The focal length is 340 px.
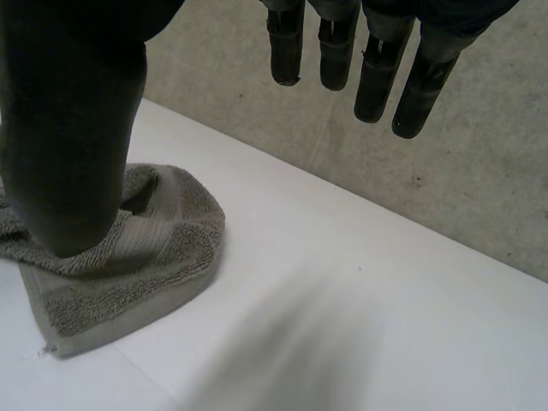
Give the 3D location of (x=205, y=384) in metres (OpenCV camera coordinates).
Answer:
(-0.044, 0.121, 0.223)

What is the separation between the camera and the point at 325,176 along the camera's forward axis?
710 millimetres

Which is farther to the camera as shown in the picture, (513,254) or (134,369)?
(513,254)

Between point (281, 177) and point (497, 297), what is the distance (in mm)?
387

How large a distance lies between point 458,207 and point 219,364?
20.63 inches

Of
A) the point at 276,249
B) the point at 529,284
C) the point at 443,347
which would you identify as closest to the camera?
the point at 443,347

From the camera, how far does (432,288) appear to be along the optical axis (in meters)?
0.423

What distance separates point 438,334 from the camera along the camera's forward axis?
340 millimetres

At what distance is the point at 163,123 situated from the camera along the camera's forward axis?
29.69 inches

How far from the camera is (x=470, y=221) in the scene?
592mm

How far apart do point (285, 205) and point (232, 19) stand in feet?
1.520

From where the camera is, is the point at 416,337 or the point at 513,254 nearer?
the point at 416,337

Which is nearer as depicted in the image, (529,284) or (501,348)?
(501,348)

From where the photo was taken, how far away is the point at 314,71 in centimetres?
67.1

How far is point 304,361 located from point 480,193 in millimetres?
477

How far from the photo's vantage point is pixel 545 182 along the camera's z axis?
52.6cm

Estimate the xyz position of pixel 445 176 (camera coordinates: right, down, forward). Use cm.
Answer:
(31.0, -4.6, 59.6)

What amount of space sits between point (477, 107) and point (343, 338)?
462 millimetres

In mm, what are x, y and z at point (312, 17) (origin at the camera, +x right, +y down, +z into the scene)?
(81, -357, 647)

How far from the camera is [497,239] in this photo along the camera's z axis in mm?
578

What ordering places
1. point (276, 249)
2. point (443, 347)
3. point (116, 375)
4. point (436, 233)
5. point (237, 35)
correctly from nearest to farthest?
point (116, 375) → point (443, 347) → point (276, 249) → point (436, 233) → point (237, 35)

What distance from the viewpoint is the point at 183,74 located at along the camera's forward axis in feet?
2.744

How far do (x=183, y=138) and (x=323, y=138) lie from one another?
0.288 m
